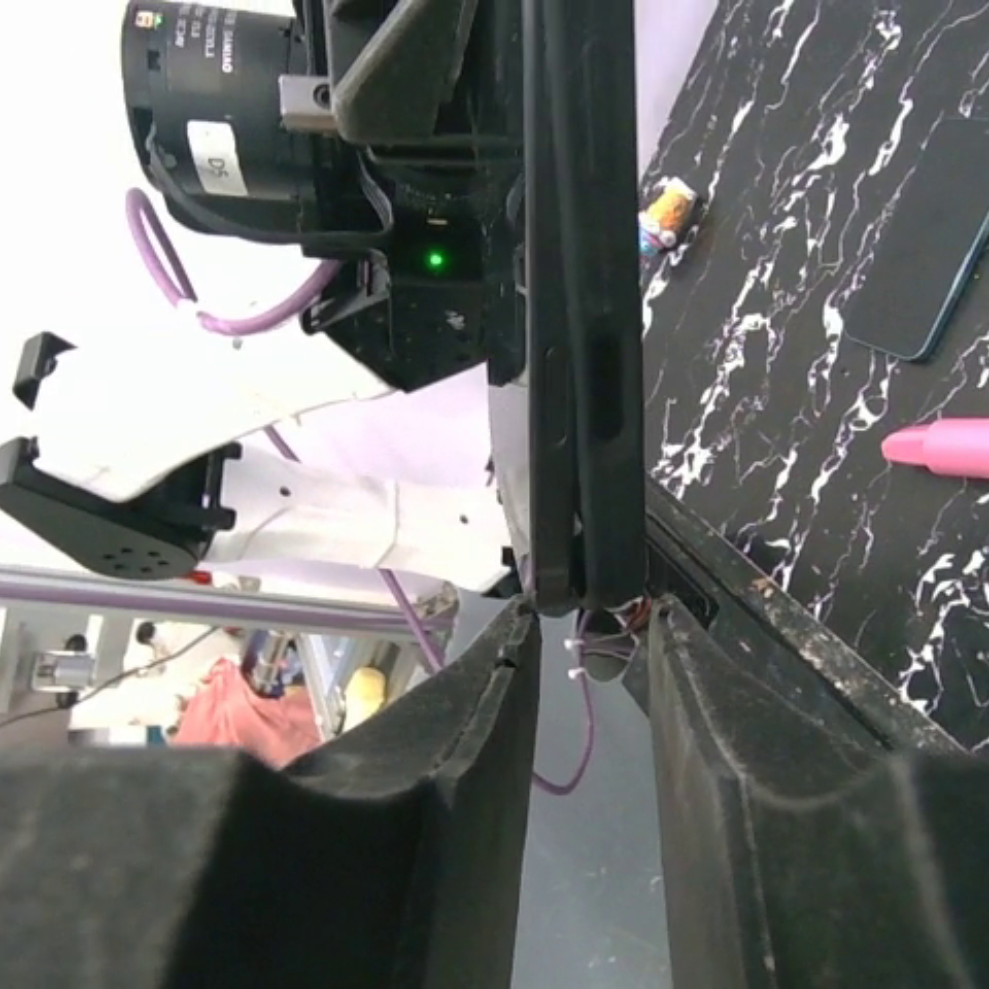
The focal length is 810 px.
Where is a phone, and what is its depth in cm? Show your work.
Position in the image: (965, 174)
Edge pixels: (881, 350), (988, 121)
Span in the image = √((988 - 881)² + (350 - 121)²) = 253 px
Physical span ≈ 14.9 cm
Depth = focal length × physical span / span in the image = 810 × 14.9 / 253 = 47.7 cm
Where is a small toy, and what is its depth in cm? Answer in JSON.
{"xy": [668, 221], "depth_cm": 70.0}
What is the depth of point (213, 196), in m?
0.262
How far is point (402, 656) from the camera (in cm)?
104.9
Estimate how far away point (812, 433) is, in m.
0.556
